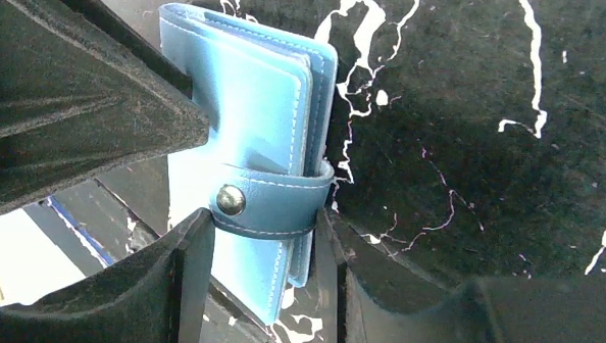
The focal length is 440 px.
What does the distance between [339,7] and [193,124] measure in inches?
2.30

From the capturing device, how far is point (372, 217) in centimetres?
15.4

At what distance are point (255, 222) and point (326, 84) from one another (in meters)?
0.050

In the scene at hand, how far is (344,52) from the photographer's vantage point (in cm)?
13.5

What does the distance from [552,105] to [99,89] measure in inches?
4.59

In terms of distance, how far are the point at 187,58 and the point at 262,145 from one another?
1.76 inches

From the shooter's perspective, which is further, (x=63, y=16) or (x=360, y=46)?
(x=360, y=46)

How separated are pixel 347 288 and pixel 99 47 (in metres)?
0.084

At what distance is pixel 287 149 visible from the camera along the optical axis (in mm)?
135

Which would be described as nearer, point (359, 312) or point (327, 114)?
point (359, 312)

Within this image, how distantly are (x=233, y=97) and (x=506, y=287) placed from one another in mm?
122

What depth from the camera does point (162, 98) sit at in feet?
0.428

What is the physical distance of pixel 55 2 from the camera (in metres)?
0.099

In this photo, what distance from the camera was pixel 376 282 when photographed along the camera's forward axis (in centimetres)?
8.3

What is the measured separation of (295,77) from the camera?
0.124 metres

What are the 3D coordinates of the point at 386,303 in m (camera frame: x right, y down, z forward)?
(0.013, 0.020, 0.068)

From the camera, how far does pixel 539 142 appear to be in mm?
112

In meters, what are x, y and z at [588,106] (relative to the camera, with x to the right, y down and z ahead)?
(0.065, -0.015, 0.103)

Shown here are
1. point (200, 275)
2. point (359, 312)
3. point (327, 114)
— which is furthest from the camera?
point (327, 114)

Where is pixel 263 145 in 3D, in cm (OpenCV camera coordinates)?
(-1.3, -0.8, 14.2)

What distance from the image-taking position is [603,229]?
0.365 feet

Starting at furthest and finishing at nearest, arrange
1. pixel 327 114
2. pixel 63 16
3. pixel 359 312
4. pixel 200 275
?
pixel 327 114, pixel 200 275, pixel 63 16, pixel 359 312

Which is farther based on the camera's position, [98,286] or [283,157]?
[283,157]
